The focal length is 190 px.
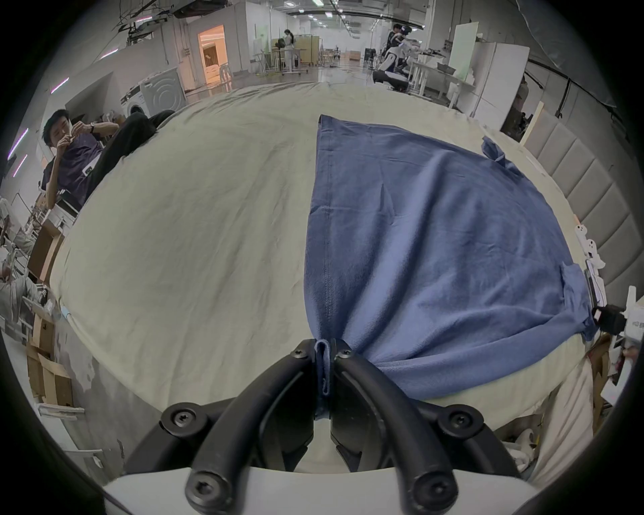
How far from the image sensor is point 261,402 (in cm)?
5.3

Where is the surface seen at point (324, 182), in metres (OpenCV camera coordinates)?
(0.003, -0.098, 0.235)

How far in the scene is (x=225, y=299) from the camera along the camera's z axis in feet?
0.527

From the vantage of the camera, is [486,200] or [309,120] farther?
[309,120]

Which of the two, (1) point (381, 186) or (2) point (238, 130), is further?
(2) point (238, 130)

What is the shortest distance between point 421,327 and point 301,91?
0.796 meters

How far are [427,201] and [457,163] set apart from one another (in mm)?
198

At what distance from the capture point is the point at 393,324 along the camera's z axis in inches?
5.91

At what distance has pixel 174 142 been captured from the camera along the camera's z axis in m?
0.353

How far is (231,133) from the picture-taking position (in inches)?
13.09

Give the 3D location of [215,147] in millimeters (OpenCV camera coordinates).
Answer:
(-214, -224, 304)

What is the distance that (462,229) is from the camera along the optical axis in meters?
0.209

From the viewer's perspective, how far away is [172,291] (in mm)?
161

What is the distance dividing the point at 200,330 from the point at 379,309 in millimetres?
161

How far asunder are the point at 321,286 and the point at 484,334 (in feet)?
0.576

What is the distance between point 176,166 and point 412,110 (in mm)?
697

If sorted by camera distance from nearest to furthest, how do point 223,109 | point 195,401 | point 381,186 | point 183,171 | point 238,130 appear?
1. point 195,401
2. point 381,186
3. point 183,171
4. point 238,130
5. point 223,109

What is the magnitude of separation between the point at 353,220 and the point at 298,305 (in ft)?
0.351

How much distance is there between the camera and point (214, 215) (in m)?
0.211

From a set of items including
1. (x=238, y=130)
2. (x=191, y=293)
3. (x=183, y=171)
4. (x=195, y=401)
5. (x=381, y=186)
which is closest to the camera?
(x=195, y=401)

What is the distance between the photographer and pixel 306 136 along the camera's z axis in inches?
12.16

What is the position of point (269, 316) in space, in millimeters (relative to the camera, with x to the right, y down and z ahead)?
(-45, 50, 155)

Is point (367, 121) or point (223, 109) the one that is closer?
point (367, 121)
